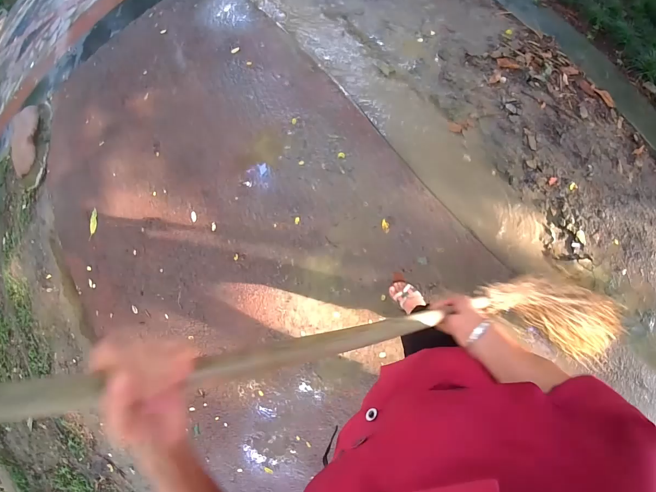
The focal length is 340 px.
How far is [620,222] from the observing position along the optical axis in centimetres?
113.1

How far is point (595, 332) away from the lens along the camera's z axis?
3.448 ft

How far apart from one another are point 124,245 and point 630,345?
280.1 centimetres

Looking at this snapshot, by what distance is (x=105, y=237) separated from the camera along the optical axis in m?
1.777

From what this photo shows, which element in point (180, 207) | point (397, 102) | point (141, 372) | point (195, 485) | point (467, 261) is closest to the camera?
point (141, 372)

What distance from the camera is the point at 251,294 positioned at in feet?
4.920

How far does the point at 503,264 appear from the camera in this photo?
1.259 metres

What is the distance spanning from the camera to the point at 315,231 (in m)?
1.430

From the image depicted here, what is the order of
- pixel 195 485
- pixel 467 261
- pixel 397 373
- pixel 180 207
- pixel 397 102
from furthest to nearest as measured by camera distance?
pixel 180 207, pixel 397 102, pixel 467 261, pixel 397 373, pixel 195 485

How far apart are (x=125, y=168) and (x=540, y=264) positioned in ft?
7.441

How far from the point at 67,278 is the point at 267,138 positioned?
5.938 feet

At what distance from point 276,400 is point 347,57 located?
1.684 meters

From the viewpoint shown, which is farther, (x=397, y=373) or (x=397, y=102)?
(x=397, y=102)

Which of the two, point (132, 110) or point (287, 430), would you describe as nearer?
point (287, 430)

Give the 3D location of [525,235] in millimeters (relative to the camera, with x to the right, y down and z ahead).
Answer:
(843, -65, 1269)

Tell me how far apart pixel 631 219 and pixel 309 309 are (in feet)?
5.295

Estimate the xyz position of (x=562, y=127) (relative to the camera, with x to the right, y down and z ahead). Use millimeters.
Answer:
(1055, -582, 1206)

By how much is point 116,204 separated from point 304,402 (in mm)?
1577

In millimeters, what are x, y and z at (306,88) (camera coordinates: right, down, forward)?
(-114, -762, 1501)

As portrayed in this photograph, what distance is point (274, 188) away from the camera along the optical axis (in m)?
1.487

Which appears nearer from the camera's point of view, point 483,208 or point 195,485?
point 195,485

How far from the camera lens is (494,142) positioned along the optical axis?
1.295m

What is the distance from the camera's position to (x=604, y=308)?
106.3 centimetres
